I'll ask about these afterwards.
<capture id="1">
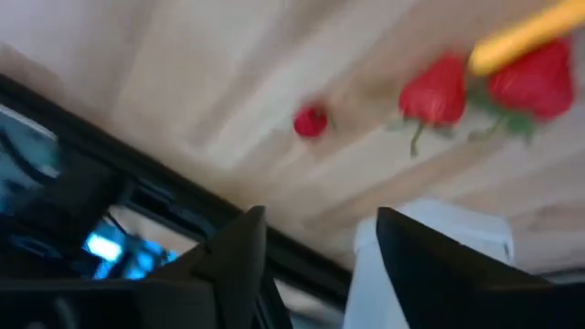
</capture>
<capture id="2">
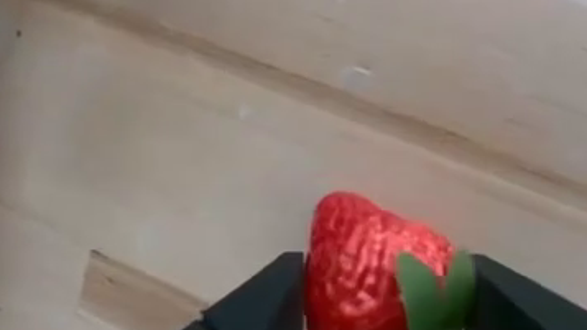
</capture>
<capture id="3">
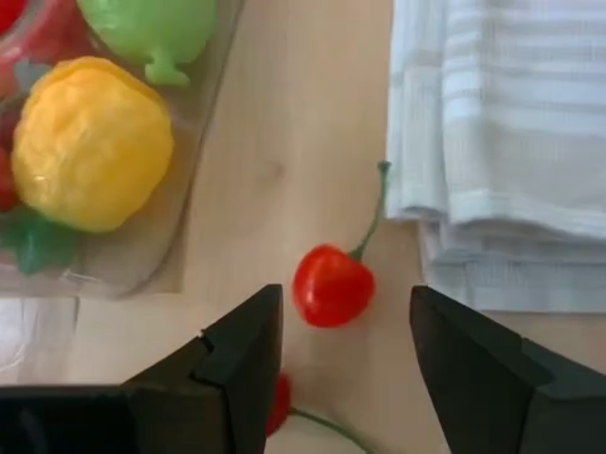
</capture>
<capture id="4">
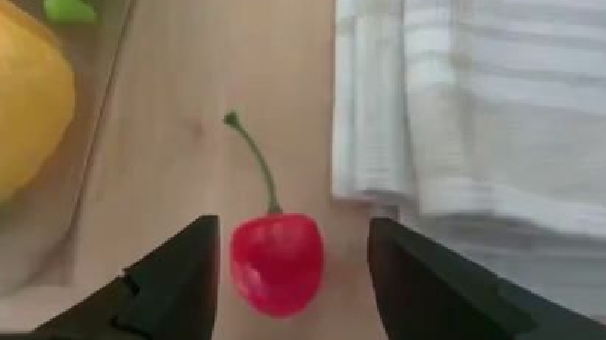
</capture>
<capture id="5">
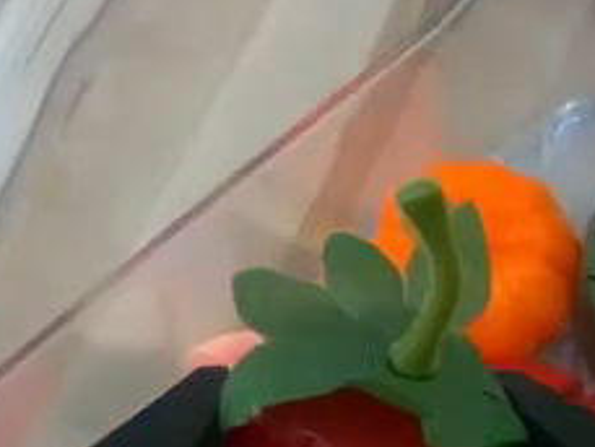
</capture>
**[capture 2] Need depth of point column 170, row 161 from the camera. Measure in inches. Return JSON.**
{"answer_in": 5.1}

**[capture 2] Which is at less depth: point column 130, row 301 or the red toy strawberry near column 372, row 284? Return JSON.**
{"answer": "red toy strawberry near column 372, row 284"}

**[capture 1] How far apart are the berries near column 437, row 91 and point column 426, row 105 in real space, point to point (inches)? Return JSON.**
{"answer_in": 0.3}

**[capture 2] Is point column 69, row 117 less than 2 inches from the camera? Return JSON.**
{"answer": false}

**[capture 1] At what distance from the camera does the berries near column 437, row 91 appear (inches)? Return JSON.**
{"answer_in": 5.6}

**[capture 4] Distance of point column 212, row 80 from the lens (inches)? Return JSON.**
{"answer_in": 5.8}

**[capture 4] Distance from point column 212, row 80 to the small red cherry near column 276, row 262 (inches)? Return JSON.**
{"answer_in": 2.5}

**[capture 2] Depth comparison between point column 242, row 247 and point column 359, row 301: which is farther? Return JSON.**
{"answer": "point column 242, row 247"}

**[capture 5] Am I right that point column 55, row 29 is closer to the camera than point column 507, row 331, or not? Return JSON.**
{"answer": false}

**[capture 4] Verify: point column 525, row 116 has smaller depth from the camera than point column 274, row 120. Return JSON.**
{"answer": true}

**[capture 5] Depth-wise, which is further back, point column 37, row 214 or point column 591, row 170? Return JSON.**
{"answer": "point column 37, row 214"}

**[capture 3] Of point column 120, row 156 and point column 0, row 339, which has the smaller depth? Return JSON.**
{"answer": "point column 120, row 156"}

